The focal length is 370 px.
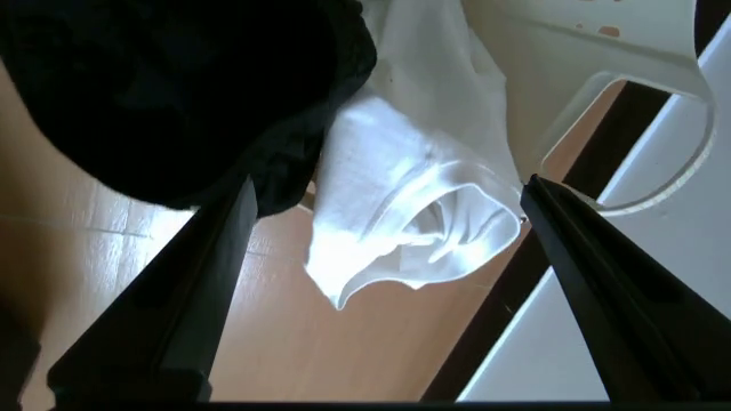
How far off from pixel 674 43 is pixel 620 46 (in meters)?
0.042

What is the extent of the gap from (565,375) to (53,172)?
97.9cm

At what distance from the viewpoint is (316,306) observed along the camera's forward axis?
2.588ft

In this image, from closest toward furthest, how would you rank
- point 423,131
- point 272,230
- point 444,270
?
point 423,131 < point 444,270 < point 272,230

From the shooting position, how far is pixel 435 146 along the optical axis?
10.86 inches

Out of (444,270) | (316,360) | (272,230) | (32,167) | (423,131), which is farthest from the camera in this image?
(316,360)

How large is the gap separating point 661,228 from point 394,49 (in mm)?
649

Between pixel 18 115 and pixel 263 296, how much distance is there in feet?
1.521

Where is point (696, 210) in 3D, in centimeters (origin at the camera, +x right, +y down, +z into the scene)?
(57.5, 0.7, 62.7)

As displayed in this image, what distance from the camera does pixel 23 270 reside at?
564 millimetres

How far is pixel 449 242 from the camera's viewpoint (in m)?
0.332

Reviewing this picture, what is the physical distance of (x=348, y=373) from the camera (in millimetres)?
921

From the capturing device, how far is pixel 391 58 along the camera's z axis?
30.7cm

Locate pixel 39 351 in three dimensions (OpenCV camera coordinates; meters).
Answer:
(-0.544, 0.245, 0.624)

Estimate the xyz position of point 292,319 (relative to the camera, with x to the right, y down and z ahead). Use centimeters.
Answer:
(-14.4, 23.8, 78.5)

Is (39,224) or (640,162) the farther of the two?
(640,162)

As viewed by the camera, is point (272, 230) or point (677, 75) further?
point (272, 230)

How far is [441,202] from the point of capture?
0.318 meters

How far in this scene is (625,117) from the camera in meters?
0.756

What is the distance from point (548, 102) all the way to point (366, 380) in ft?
2.686

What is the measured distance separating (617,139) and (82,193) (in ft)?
3.205

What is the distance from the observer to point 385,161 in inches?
11.22

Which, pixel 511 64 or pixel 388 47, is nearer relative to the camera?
pixel 388 47
